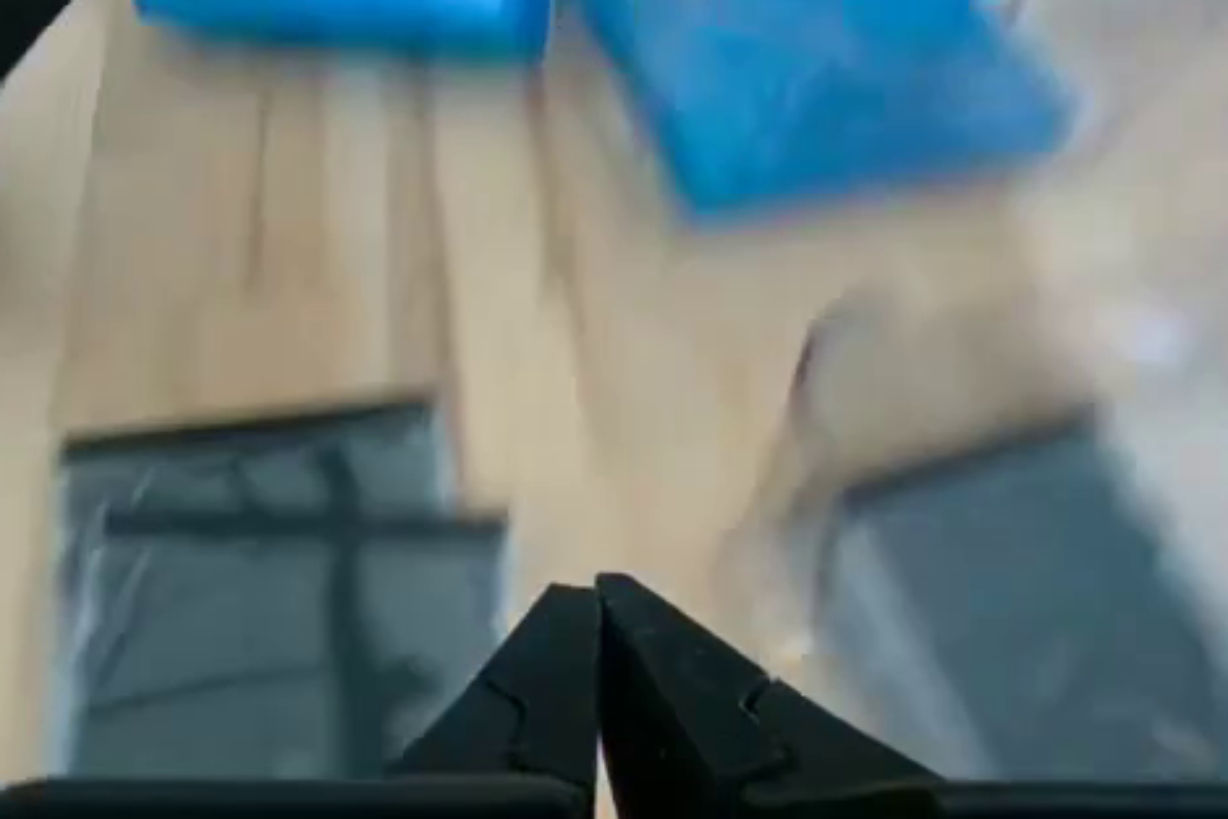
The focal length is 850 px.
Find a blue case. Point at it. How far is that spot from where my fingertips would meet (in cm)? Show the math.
Where the fingertips would meet: pixel (594, 606), depth ≈ 10.9 cm
Blue case: pixel (818, 90), depth ≈ 34.8 cm
Ahead = object depth - fingertip depth = 34.8 - 10.9 = 23.9 cm
Right of the fingertips ≈ 11.6 cm
Down from the fingertips ≈ -17.3 cm
Distance = sqrt(ahead^2 + right^2 + down^2) = sqrt(23.9^2 + 11.6^2 + (-17.3)^2) = 31.7 cm
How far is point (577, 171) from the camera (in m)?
0.347
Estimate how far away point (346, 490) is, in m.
0.274
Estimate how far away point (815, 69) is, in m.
0.352
